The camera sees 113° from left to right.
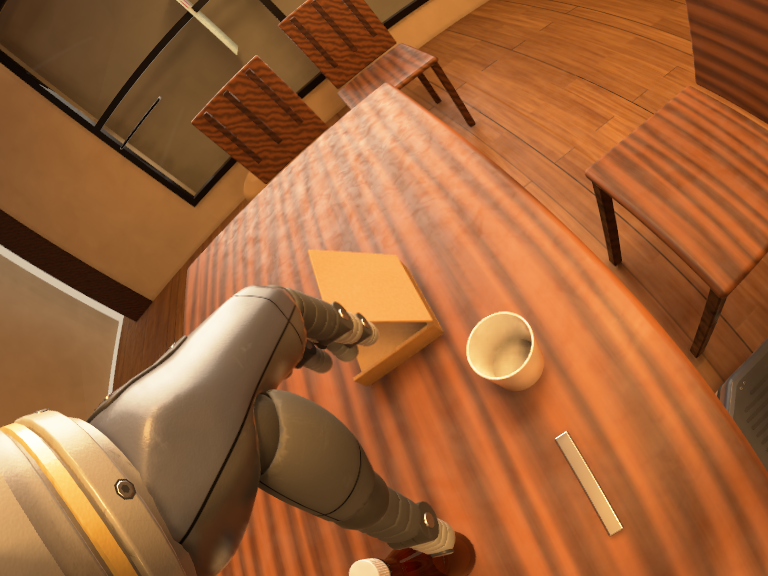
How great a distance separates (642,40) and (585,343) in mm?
2118

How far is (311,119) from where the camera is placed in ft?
5.738

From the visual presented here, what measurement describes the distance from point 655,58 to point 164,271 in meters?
4.168

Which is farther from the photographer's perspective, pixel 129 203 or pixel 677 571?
pixel 129 203

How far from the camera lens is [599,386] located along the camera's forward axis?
37.9 cm

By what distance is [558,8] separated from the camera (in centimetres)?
202.0

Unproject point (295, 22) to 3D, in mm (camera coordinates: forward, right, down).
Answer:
(1658, -457, -1371)

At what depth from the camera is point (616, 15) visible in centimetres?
167.8

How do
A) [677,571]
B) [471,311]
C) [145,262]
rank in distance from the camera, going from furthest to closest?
[145,262] → [471,311] → [677,571]

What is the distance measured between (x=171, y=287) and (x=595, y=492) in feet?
12.489

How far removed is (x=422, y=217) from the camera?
2.183ft

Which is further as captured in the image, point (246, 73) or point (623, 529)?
point (246, 73)

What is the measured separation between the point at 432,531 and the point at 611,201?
1049 millimetres

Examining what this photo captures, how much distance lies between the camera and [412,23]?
261.0cm

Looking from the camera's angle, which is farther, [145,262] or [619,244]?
[145,262]

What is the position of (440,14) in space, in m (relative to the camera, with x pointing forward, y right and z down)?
(2.607, 0.458, -2.218)

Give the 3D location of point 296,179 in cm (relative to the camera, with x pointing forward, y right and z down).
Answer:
(102.2, -23.9, -29.7)

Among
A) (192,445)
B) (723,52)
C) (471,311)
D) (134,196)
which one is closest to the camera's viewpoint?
(192,445)

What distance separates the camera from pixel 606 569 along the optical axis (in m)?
0.277

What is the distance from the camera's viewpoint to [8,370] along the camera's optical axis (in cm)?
242.8

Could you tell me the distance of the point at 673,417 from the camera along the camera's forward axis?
313 millimetres

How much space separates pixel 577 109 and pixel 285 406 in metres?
1.943

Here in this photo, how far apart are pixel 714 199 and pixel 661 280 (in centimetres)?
47.9
